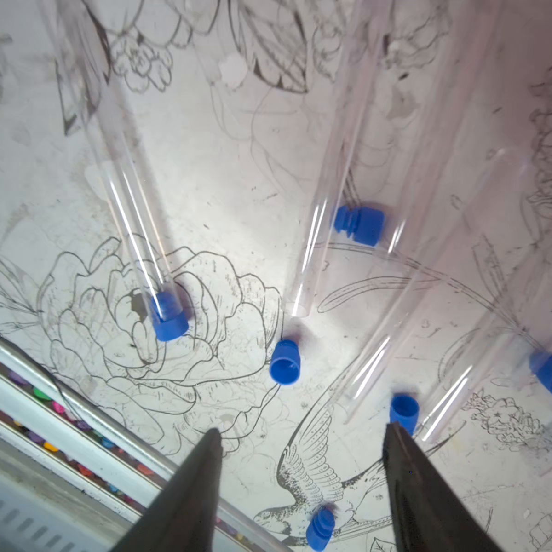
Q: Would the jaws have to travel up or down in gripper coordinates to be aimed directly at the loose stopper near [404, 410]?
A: down
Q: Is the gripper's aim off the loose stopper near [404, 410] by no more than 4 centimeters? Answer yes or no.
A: No
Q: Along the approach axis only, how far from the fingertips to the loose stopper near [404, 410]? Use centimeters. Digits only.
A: 6.0
